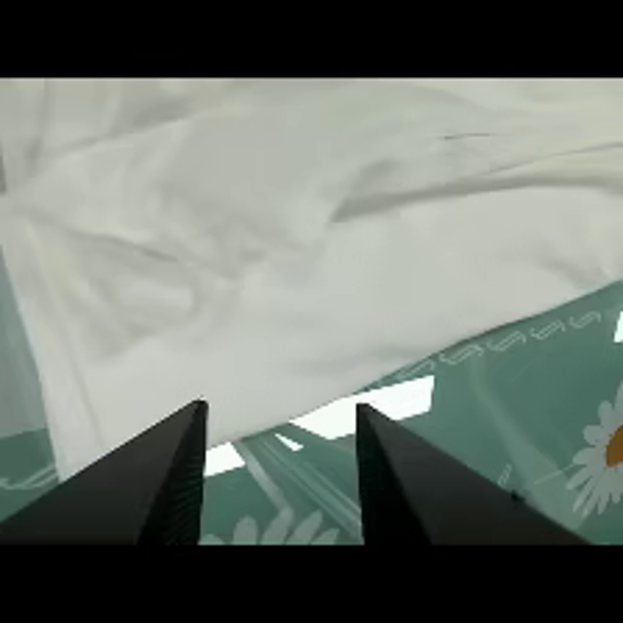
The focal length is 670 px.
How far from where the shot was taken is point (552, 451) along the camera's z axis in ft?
1.414

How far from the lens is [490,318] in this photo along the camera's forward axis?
0.350 meters

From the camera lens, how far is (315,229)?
268 mm

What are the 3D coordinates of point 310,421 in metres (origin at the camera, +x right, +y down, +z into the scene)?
(0.009, 0.045, 0.305)

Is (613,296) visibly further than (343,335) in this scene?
Yes

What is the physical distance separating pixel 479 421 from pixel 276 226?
18.7cm

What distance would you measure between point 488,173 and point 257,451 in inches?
6.52

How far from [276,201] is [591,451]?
0.324 metres

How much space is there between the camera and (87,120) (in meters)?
0.207

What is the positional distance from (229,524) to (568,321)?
0.229 metres

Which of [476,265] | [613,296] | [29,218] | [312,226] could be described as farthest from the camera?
[613,296]

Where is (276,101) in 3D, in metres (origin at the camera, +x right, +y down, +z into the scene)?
(-0.005, -0.079, 0.239)

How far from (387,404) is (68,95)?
0.669ft

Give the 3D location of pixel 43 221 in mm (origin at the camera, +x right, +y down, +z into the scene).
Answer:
(-78, -32, 211)

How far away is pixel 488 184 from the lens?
0.312m

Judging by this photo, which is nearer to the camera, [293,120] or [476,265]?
[293,120]

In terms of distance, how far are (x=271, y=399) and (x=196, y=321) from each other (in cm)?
5.5

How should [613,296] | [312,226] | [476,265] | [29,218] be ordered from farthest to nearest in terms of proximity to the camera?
[613,296], [476,265], [312,226], [29,218]

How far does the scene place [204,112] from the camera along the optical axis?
0.741ft

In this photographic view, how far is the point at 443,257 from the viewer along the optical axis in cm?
31.4

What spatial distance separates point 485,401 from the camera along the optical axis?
373mm

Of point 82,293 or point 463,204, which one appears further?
point 463,204

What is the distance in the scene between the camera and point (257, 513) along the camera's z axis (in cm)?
30.7
